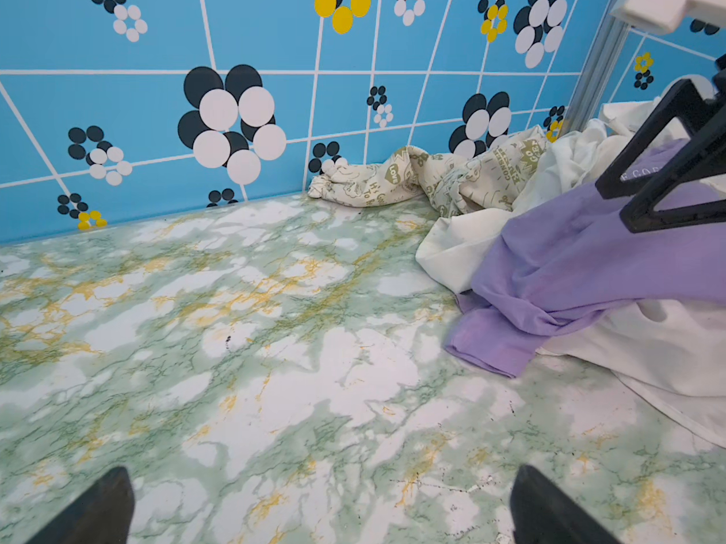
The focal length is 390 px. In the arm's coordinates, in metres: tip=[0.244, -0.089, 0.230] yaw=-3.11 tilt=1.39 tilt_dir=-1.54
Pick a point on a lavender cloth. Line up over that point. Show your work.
Lavender cloth: pixel (566, 266)
Going straight down, the gripper lands: below the picture
Offset right in the picture ≈ 0.241 m
Offset up in the picture ≈ 0.246 m
Picture right, in the arm's axes = (cos(yaw), sin(yaw)) = (cos(-3.11), sin(-3.11)) = (-1.000, -0.032)
Picture up, in the arm's axes = (-sin(yaw), cos(yaw)) = (0.032, -1.000)
Move = offset right × picture right + offset up × picture up = 0.241 × (-1.000, -0.032) + 0.246 × (0.032, -1.000) = (-0.233, -0.254) m
Goal = tip + move = (0.244, -0.089) + (-0.233, -0.254) = (0.011, -0.343) m
Length of the move = √((-0.233)² + (-0.254)²) = 0.345 m
Lined up before moving (within 0.02 m)? 0.345 ≥ 0.02, so no
